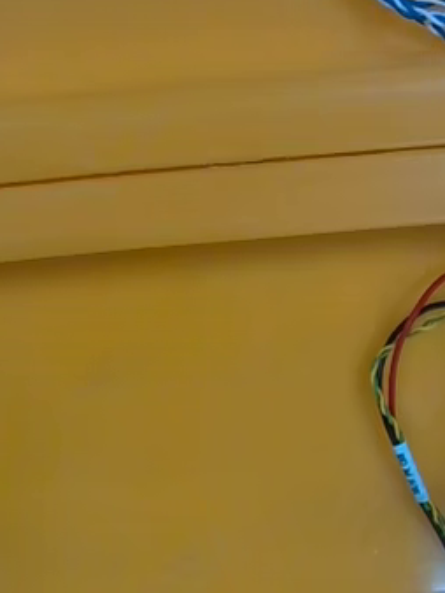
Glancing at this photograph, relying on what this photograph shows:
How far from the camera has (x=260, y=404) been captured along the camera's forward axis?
8.73 inches

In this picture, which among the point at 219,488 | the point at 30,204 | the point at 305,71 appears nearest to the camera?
the point at 30,204

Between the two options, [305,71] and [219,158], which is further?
[305,71]

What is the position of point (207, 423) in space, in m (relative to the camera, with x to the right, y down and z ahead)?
(-0.005, 0.041, 0.221)

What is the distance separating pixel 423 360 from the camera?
0.223m

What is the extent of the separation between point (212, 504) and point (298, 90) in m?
0.139

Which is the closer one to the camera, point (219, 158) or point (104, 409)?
point (219, 158)

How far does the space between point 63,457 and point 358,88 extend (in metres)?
0.142

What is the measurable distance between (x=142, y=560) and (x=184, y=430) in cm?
5.1

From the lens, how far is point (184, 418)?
22.1 centimetres

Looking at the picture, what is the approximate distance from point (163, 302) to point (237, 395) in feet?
0.125

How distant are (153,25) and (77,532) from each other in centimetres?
15.8

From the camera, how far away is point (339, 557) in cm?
23.5

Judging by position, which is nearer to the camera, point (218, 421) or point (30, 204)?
point (30, 204)

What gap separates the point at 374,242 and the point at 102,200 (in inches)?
3.93

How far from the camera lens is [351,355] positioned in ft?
0.726

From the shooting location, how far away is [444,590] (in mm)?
241

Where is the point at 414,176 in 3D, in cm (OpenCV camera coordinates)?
(3.9, -2.4, 14.8)

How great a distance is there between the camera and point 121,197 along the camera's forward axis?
0.469 feet

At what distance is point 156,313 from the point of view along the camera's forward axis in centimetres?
21.3

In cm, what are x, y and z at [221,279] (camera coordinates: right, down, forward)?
(-0.1, -0.5, 21.3)

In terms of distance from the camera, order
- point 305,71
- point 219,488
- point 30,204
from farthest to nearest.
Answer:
1. point 219,488
2. point 305,71
3. point 30,204

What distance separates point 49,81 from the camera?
197 mm
